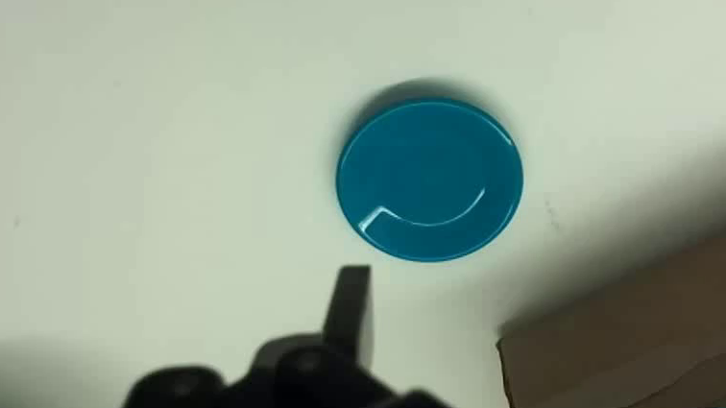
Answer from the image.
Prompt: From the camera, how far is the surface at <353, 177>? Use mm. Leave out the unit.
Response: 382

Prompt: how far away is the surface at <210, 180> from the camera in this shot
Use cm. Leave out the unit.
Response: 39.3

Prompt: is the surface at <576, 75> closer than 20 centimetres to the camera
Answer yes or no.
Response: No.

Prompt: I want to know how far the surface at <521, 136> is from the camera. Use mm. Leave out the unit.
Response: 374

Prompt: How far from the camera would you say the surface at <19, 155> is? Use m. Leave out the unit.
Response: 0.392

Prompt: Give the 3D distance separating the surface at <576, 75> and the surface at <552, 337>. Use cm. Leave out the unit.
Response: 14.8

